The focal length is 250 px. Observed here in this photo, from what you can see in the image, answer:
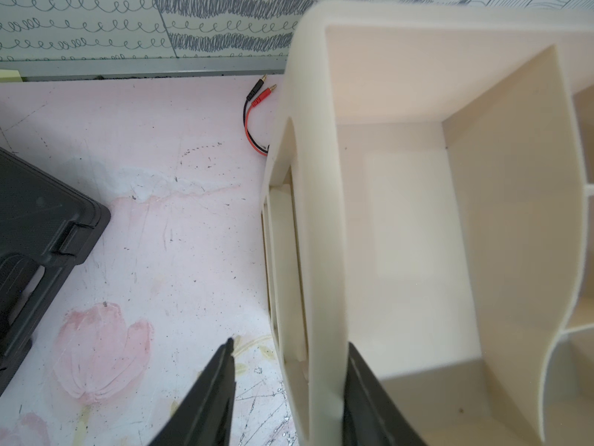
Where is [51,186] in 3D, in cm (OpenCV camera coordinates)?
(-25.7, -3.6, 24.9)

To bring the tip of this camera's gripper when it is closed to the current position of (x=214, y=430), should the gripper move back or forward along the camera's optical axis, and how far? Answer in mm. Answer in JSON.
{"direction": "back", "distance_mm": 21}

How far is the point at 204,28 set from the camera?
319 millimetres

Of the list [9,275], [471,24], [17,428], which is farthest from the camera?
[17,428]

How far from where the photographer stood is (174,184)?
32.7 cm

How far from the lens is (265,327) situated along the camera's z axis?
331 mm

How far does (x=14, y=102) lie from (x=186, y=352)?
0.369 metres

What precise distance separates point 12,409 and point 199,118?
15.30 inches

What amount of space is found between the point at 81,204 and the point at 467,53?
1.110 ft

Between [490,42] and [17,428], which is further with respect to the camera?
[17,428]

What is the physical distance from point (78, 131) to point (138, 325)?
0.808 ft

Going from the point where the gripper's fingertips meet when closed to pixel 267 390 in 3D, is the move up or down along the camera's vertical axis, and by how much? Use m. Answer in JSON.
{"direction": "down", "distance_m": 0.153}

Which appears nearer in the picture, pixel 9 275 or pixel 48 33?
pixel 9 275

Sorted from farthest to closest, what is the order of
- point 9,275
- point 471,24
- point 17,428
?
point 17,428 → point 9,275 → point 471,24

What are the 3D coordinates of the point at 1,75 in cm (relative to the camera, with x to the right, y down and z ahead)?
(-39.4, -18.4, 31.1)

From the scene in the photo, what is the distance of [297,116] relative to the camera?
0.086 meters

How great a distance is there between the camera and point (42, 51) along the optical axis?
1.028 ft

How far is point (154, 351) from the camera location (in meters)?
0.305

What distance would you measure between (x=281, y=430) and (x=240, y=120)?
39.1 centimetres

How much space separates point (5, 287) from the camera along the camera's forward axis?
0.824 feet

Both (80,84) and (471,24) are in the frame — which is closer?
(471,24)

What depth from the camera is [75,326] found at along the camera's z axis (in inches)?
11.47

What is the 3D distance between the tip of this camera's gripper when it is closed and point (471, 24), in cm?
13.9

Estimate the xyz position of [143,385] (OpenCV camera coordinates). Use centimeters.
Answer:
(-18.7, 18.4, 29.9)

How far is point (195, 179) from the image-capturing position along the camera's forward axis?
0.333 m

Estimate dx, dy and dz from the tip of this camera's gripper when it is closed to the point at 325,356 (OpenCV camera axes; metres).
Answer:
(0.013, -0.008, -0.015)

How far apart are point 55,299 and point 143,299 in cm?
10.0
